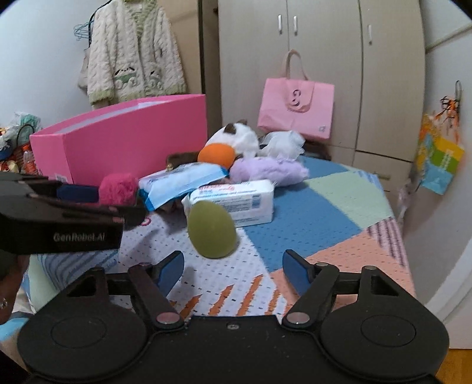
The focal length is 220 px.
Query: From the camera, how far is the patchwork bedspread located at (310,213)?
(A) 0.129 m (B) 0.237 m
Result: B
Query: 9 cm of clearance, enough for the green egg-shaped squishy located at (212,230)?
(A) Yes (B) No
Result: A
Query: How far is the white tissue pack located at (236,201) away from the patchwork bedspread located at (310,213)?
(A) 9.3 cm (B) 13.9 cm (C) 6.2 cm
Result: A
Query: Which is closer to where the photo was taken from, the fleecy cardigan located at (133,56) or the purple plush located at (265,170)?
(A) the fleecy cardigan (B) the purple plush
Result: B
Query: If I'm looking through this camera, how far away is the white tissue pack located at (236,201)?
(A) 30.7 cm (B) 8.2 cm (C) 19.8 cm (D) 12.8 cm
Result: C
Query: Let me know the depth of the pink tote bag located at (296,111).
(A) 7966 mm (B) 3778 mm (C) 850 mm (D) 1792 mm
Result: C
